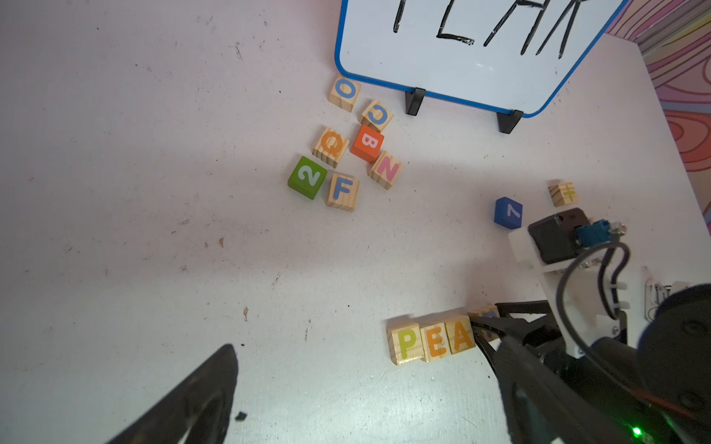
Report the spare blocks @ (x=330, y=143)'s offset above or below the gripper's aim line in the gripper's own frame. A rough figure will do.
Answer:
Up: 3cm.
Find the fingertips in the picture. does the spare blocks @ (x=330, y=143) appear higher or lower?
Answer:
Higher.
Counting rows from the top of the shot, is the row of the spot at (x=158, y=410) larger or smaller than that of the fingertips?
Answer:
Larger.
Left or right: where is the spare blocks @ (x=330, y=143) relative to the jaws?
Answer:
Left.
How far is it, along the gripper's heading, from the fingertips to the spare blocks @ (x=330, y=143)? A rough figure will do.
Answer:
~21cm.
